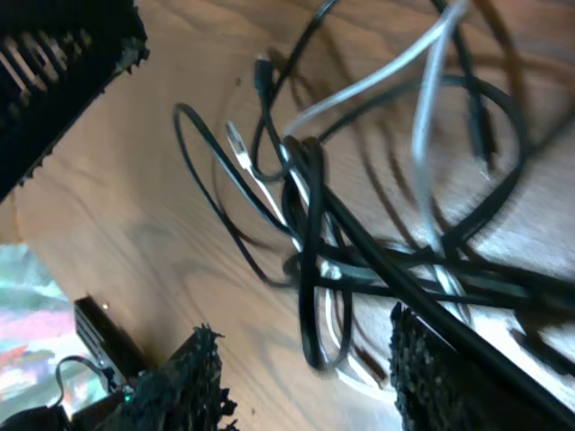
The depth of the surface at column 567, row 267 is 156 millimeters.
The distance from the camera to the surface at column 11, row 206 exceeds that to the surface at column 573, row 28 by 660 millimeters.
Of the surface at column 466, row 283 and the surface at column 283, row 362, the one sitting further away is the surface at column 283, row 362.
